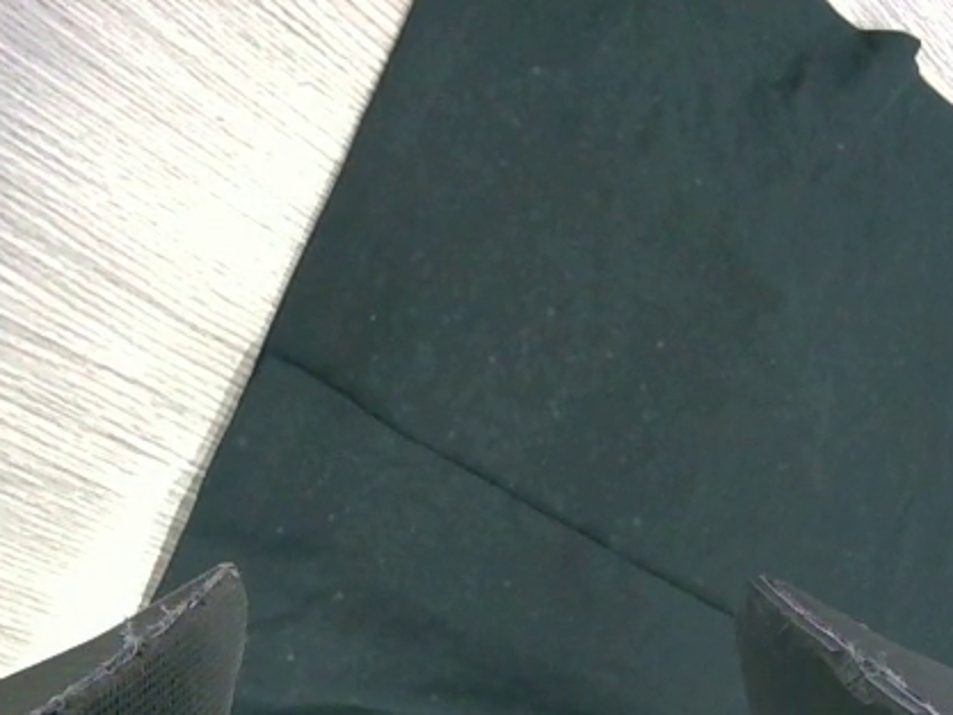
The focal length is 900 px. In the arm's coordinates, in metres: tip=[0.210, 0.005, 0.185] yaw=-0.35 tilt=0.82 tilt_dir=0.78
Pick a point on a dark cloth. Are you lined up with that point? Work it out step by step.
Dark cloth: at (670, 291)
Going straight down, the gripper lands at: (292, 453)
Error right in the picture ≈ 0.150 m
Error up in the picture ≈ 0.056 m
Picture right, in the arm's axes = (cos(yaw), sin(yaw)) = (cos(-0.35), sin(-0.35)) = (0.939, -0.343)
Picture up, in the arm's axes = (-sin(yaw), cos(yaw)) = (0.343, 0.939)
Move = error right × picture right + error up × picture up = 0.150 × (0.939, -0.343) + 0.056 × (0.343, 0.939) = (0.160, 0.001) m
New position = tip + move = (0.210, 0.005) + (0.160, 0.001) = (0.370, 0.006) m
Length of the move = √(0.160² + 0.001²) = 0.160 m
Lined up (within 0.02 m)? 0.160 ≥ 0.02, so no
